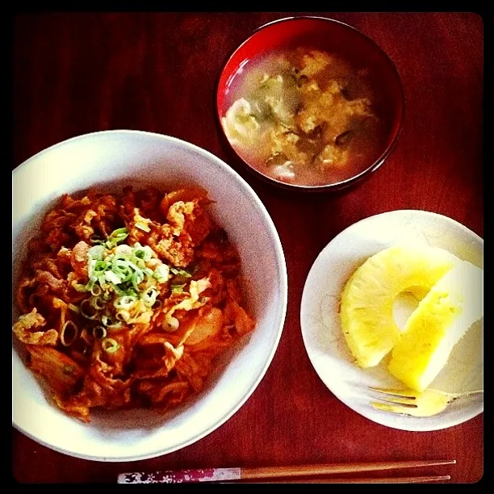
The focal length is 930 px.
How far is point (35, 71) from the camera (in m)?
0.634
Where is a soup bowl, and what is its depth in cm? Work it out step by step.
Position in the image: (310, 103)
Edge pixels: (218, 85), (402, 121)
Size in pixels = √((402 - 218)² + (121 - 85)²) = 187 px
Physical size ≈ 12.4 cm
Distance = focal length × physical size / size in pixels = 930 × 12.4 / 187 = 61.7 cm
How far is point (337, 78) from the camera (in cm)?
62.9
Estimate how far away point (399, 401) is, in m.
0.599
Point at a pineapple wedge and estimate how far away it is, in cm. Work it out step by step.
Position in the image: (438, 325)
Edge pixels: (403, 382), (475, 267)
Size in pixels = √((475 - 403)² + (382 - 267)²) = 136 px
Physical size ≈ 8.7 cm
Distance = focal length × physical size / size in pixels = 930 × 8.7 / 136 = 59.5 cm
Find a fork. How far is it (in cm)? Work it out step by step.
Position in the image: (416, 400)
Edge pixels: (370, 402), (483, 395)
Size in pixels = √((483 - 370)² + (402 - 395)²) = 113 px
Physical size ≈ 7.2 cm
Distance = focal length × physical size / size in pixels = 930 × 7.2 / 113 = 59.3 cm
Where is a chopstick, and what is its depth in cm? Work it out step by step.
Position in the image: (282, 471)
Edge pixels: (117, 481), (454, 462)
Size in pixels = √((454 - 117)² + (481 - 462)²) = 338 px
Physical size ≈ 21.2 cm
Distance = focal length × physical size / size in pixels = 930 × 21.2 / 338 = 58.3 cm
